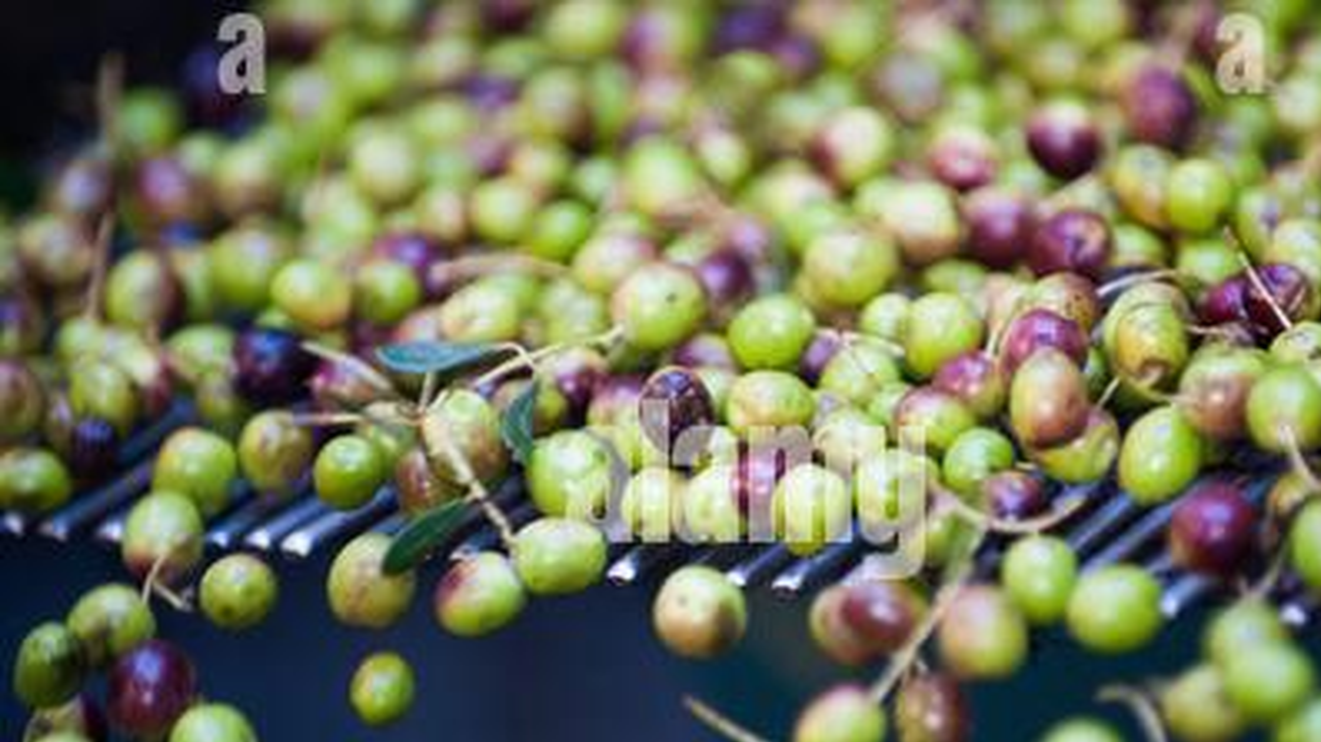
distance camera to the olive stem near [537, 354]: 22 inches
